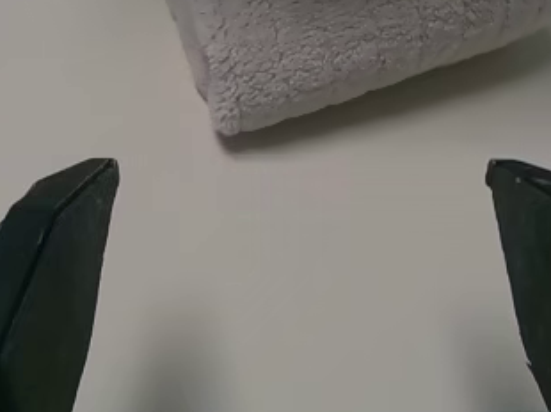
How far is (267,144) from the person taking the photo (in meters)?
0.19

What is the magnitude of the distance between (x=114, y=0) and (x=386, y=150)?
0.308 feet

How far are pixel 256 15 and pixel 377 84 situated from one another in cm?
3.7

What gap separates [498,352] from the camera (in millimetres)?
178

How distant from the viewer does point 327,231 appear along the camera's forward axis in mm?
185

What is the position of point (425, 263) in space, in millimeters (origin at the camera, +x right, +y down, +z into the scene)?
(38, 14, 185)

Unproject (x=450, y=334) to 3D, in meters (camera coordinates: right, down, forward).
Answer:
(0.042, 0.031, 0.178)

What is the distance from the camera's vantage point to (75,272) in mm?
107

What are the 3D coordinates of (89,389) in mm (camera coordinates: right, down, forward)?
(-41, 40, 158)

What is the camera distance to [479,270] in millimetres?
187

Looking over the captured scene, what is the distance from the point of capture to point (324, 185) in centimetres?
19.1

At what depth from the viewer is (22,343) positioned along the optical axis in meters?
0.09

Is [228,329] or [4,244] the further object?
[228,329]

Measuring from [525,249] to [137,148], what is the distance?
0.11 metres

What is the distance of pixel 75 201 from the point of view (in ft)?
0.35

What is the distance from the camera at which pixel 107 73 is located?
0.644ft

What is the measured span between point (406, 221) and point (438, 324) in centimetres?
2.8

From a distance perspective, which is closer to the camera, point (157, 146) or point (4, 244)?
point (4, 244)

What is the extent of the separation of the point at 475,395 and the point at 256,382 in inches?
2.02

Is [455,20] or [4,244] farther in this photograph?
[455,20]
